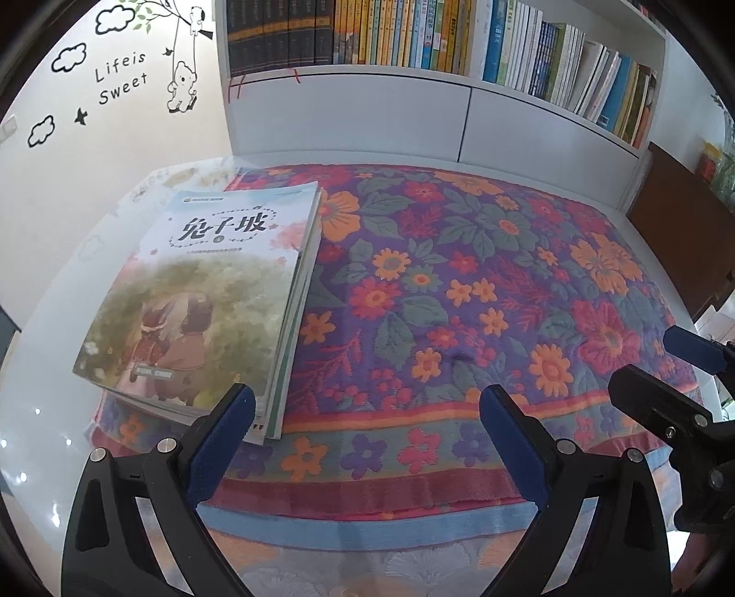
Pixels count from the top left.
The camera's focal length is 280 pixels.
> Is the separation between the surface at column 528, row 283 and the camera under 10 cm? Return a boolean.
false
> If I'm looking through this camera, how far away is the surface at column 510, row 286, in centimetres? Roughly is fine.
27
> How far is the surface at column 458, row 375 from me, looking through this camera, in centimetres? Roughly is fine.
21
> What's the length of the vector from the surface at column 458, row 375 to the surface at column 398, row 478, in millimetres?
91
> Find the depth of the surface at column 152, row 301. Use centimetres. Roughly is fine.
16
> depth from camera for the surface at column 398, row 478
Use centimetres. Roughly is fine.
16
